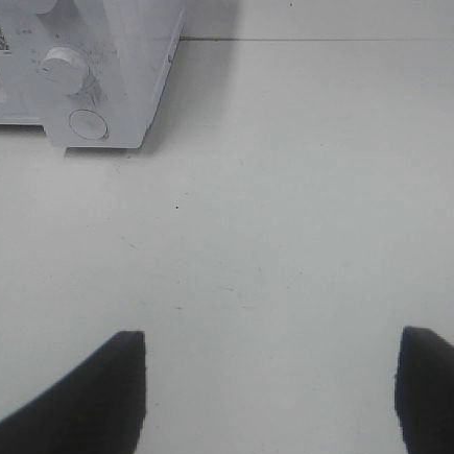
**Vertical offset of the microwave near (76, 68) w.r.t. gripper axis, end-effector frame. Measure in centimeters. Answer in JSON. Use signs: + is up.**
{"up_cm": 4.2}

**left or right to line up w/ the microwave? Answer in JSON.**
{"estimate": "left"}

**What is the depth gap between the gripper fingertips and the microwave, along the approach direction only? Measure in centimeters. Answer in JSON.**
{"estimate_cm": 36.1}

